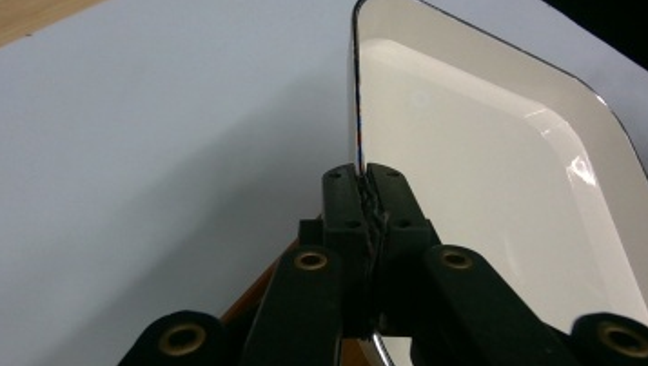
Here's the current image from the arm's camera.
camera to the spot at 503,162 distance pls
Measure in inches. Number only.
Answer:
7.5
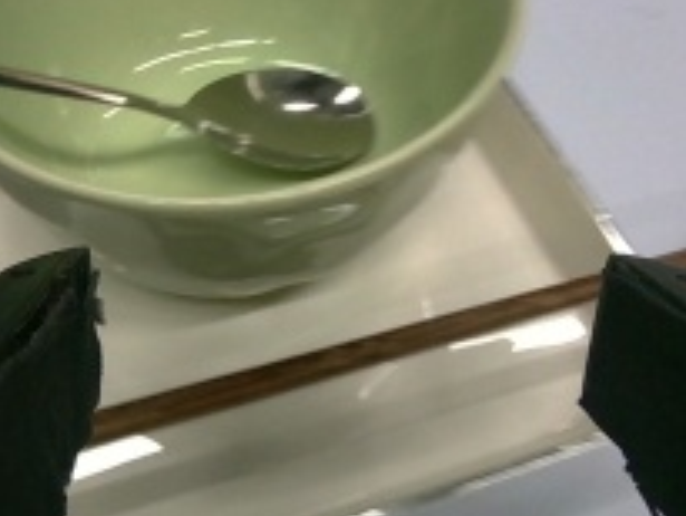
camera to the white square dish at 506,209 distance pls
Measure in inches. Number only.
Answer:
7.6
